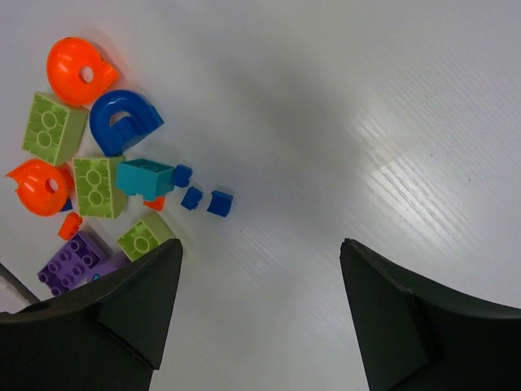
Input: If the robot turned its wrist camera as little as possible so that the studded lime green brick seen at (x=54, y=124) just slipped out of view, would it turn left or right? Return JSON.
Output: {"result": "right"}
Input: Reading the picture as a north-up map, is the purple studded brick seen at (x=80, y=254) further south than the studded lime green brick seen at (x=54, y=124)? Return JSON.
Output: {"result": "yes"}
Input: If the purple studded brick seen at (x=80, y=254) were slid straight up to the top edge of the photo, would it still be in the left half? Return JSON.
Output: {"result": "yes"}
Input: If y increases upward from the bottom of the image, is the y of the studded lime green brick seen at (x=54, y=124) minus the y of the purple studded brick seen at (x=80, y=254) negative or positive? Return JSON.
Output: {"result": "positive"}
